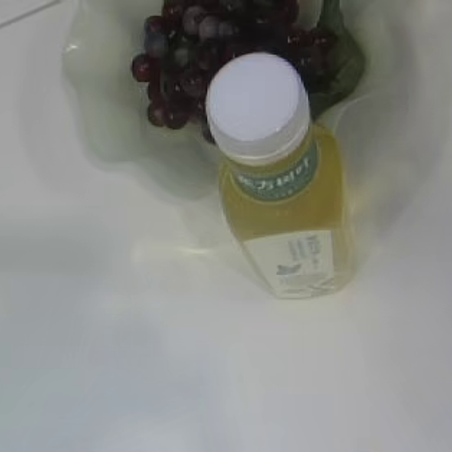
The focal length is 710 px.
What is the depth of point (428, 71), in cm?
47.9
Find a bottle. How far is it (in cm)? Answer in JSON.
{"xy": [279, 186], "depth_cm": 31.4}
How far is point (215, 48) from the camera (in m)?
0.45
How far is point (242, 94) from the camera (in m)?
0.28
